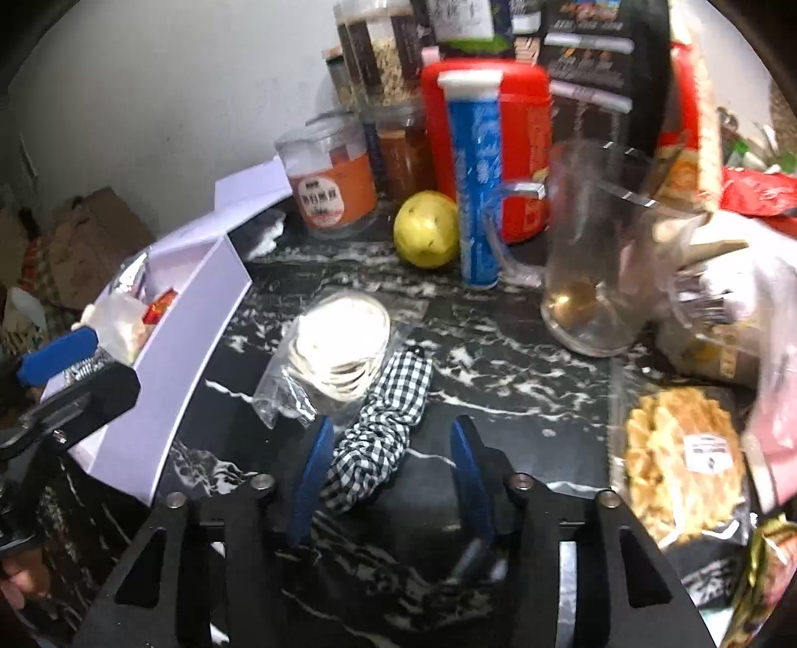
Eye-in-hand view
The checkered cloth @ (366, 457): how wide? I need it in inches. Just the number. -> 1.1
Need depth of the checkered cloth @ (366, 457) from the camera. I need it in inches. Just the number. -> 4.9
